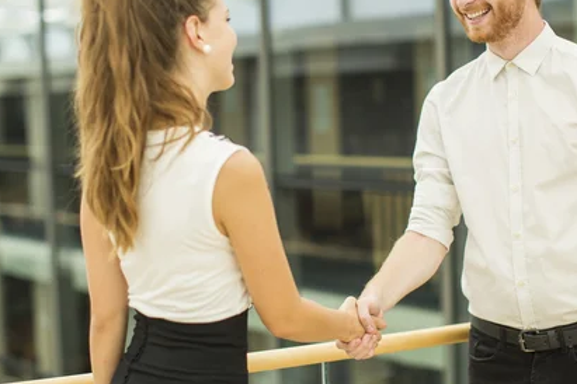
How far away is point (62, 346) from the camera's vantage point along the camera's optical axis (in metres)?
8.96

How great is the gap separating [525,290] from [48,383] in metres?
1.07

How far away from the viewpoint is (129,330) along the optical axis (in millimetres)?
1702

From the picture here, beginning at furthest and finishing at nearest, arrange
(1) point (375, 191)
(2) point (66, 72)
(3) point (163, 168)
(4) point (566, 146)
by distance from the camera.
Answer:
(2) point (66, 72) > (1) point (375, 191) > (4) point (566, 146) > (3) point (163, 168)

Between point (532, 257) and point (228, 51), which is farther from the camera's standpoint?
point (532, 257)

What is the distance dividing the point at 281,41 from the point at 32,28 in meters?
3.50

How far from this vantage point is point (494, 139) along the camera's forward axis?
2.10 metres

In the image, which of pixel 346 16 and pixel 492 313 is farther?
pixel 346 16

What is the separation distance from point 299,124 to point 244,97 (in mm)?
561

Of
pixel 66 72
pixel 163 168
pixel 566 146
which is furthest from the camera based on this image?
pixel 66 72

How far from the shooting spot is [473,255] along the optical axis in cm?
214

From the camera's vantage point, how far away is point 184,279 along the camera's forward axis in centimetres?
154

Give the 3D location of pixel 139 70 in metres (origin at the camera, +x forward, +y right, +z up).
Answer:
(1.51, -0.23, 0.19)

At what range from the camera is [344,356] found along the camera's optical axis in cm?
238

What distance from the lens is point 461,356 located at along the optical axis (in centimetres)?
468

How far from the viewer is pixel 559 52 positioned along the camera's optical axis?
2.08 meters

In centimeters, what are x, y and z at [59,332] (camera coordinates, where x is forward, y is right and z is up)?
(899, -214, -132)

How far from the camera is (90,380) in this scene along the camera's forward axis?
83.9 inches

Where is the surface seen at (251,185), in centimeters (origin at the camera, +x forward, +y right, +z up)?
(151, -6, 1)

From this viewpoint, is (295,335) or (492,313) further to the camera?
(492,313)

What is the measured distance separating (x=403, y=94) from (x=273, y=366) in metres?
3.69

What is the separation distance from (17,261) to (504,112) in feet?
26.8

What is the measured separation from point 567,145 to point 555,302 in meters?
0.33
